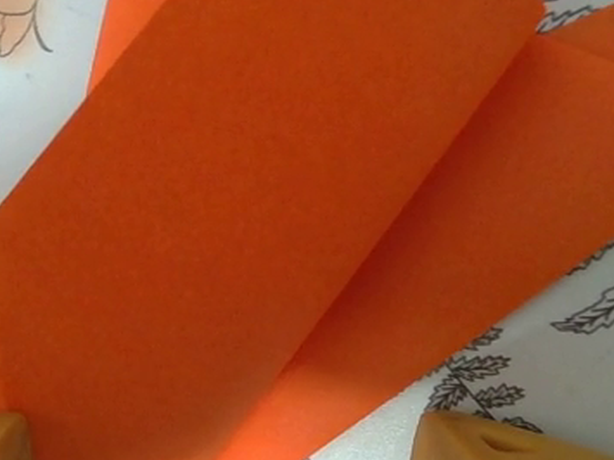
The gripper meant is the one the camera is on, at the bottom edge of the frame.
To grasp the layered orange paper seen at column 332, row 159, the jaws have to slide right.
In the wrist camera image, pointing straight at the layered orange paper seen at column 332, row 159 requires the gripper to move up.
